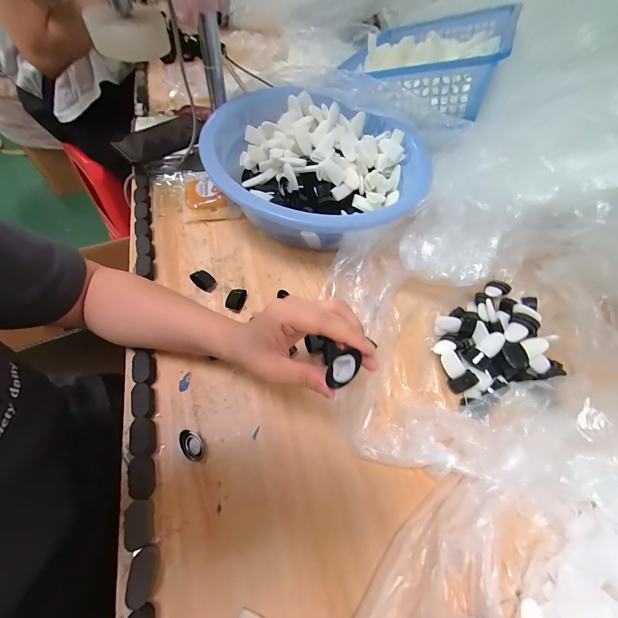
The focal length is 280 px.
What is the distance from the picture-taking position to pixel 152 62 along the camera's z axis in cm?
72.8

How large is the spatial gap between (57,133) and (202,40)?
0.650m

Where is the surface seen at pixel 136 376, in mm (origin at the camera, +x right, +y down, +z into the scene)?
(-197, 77, 318)

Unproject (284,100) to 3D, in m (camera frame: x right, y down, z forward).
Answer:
(-0.044, -0.376, 0.504)

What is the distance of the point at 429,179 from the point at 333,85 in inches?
10.38

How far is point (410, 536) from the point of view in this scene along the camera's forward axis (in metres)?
0.272

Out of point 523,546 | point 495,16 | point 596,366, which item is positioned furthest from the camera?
point 495,16

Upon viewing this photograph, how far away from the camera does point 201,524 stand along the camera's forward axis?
0.269 m

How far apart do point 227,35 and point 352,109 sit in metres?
0.757

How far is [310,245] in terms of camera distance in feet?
1.446

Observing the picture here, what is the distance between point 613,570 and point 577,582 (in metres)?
0.035

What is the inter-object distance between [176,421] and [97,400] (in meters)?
0.180

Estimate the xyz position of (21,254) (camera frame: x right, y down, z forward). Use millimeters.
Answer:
(-255, -48, 248)

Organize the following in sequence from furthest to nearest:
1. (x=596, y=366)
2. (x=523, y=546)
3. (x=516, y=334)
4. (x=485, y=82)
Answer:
1. (x=485, y=82)
2. (x=516, y=334)
3. (x=596, y=366)
4. (x=523, y=546)

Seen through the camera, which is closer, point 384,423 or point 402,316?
point 384,423

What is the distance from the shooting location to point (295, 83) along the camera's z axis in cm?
51.8

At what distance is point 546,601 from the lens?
0.824ft

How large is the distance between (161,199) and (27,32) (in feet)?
1.281

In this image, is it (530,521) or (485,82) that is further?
(485,82)

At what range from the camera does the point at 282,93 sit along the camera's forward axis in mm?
516

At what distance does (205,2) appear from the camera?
0.355 m

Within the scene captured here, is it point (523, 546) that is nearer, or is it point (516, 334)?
point (523, 546)

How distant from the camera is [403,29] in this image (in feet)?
2.387
